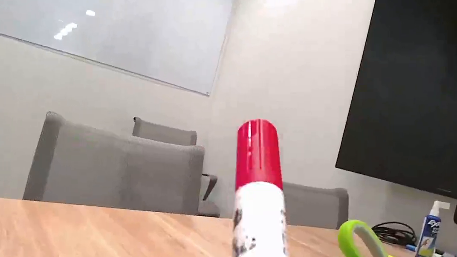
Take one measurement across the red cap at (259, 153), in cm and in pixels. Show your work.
Physical span: about 1.6 cm
Edge pixels: (237, 154), (279, 153)
Apparent span = sqrt((279 - 237)^2 + (154 - 153)^2) = 42 px
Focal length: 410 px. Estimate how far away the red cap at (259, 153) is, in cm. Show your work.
Distance = focal length * physical span / apparent span = 410 * 1.6 / 42 = 15.6 cm
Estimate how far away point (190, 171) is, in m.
1.200
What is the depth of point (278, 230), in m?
0.131
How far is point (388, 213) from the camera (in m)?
1.646
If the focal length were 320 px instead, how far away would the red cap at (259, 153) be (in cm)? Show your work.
Distance = focal length * physical span / apparent span = 320 * 1.6 / 42 = 12.2 cm
